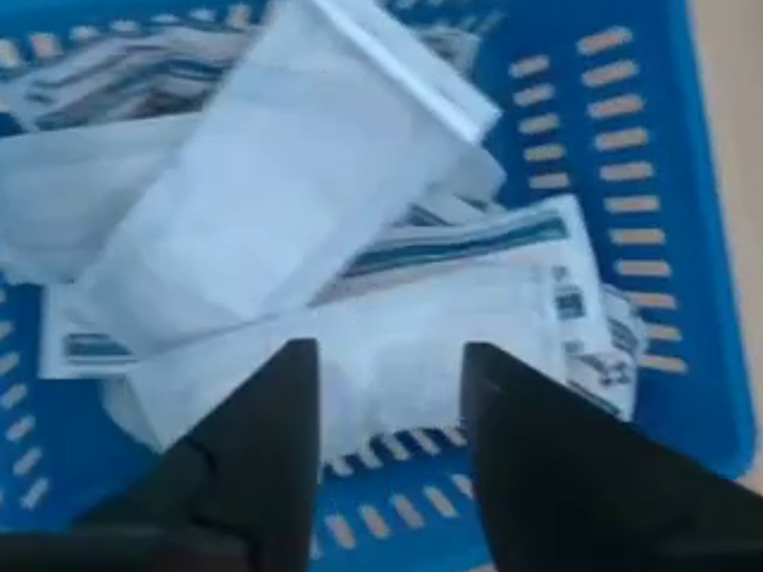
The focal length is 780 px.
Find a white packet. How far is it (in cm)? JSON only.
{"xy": [342, 120], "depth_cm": 13.1}
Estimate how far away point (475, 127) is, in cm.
13.1
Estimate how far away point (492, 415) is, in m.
0.090
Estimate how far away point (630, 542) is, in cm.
6.0
